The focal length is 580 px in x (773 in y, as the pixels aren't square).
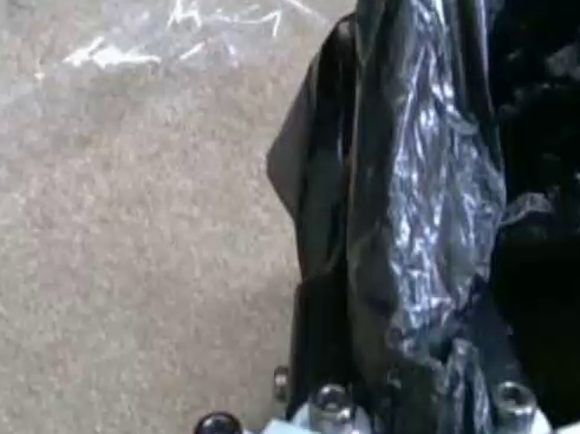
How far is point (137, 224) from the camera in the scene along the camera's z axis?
0.334 metres

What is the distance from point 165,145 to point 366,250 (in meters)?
0.267

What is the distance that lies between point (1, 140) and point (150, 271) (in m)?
0.105

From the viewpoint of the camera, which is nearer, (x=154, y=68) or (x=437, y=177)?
(x=437, y=177)

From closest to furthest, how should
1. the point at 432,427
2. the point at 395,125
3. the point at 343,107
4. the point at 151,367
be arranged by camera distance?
the point at 432,427, the point at 395,125, the point at 343,107, the point at 151,367

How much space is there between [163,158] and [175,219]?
3.2cm

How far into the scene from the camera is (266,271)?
12.96 inches

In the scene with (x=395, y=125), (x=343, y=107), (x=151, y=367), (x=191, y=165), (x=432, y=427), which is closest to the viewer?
(x=432, y=427)

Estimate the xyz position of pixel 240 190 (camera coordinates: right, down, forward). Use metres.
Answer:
(-0.029, -0.012, 0.349)

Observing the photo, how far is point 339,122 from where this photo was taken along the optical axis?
14.3 centimetres

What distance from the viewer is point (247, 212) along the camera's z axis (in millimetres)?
344

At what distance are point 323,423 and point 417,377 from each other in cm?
1.7

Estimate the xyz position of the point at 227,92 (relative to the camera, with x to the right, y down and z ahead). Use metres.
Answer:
(-0.039, -0.059, 0.377)

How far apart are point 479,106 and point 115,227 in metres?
0.254

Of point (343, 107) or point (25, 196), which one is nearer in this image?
point (343, 107)

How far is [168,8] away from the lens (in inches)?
15.53

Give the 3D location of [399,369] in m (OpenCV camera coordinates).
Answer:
(0.019, 0.020, 0.097)

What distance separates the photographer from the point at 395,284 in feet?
0.340

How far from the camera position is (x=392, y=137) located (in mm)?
111

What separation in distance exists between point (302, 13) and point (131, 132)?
0.433 feet

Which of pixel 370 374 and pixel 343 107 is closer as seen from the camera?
pixel 370 374

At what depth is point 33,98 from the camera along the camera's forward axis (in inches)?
13.95

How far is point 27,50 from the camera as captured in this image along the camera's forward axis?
14.60 inches
